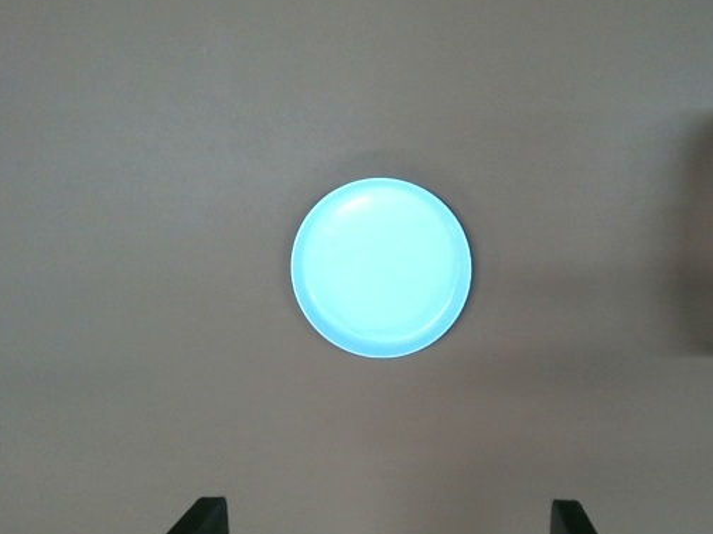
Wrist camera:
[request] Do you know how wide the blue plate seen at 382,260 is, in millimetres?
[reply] 185 millimetres
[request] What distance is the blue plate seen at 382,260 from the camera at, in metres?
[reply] 0.577 metres
